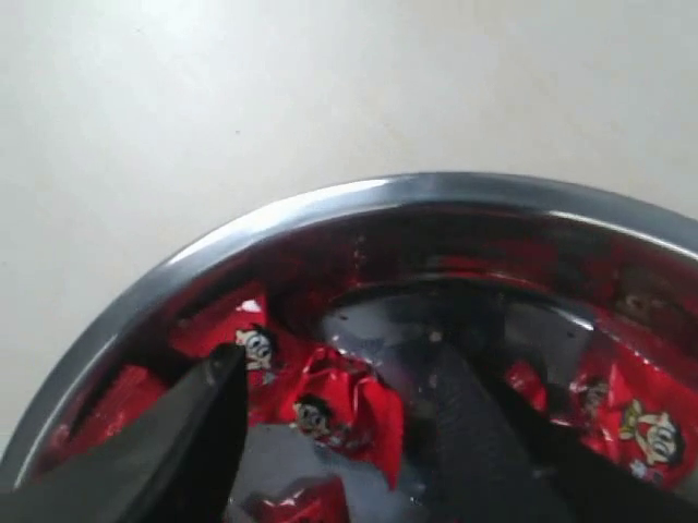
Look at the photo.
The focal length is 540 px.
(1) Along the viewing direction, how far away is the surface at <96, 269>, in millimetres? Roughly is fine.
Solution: The camera is 175 millimeters from the surface at <96, 269>.
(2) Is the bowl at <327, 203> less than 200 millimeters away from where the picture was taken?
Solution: Yes.
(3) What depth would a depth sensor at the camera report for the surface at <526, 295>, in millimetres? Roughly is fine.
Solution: It's roughly 143 millimeters from the lens.
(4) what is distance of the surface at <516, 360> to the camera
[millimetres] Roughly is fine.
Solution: The depth is 143 millimeters.
